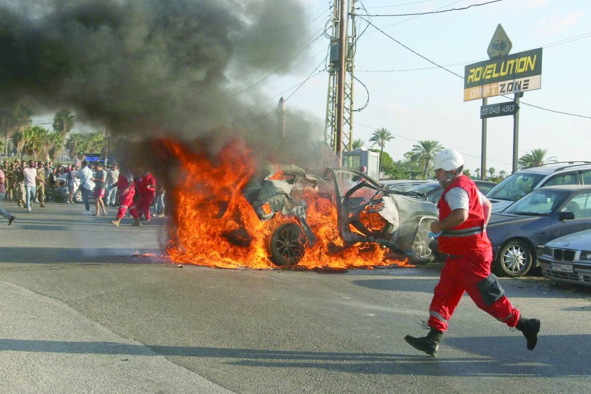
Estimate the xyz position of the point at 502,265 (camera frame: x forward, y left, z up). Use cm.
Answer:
(1061, -334, -111)

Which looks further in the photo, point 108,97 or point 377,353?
point 108,97

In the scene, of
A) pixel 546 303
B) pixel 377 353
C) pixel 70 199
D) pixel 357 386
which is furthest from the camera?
pixel 70 199

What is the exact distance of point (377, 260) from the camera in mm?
11285

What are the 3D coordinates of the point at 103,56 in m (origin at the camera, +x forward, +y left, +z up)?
(10.68, 3.10, 2.28)

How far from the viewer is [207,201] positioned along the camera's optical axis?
10.6 meters

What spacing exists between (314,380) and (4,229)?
40.0 feet

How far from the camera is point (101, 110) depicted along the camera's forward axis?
36.1 feet

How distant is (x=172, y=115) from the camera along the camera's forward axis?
1102cm

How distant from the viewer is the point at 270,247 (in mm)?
10269

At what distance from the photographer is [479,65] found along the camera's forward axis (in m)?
30.8

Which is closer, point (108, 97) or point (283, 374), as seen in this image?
point (283, 374)

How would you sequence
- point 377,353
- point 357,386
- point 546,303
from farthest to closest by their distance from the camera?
point 546,303 → point 377,353 → point 357,386

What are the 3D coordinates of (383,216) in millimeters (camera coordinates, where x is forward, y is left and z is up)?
(10823, -1454, -328)

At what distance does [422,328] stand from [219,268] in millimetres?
4388

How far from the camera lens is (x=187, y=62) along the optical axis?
439 inches

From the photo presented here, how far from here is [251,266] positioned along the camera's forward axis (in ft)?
34.0

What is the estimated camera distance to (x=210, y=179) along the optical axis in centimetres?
1081

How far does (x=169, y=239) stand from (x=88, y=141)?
2.96m

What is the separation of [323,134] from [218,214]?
13.7 ft

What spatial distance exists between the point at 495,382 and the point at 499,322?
2.16m

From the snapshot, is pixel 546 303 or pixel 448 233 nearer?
pixel 448 233

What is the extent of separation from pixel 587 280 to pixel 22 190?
20.2m
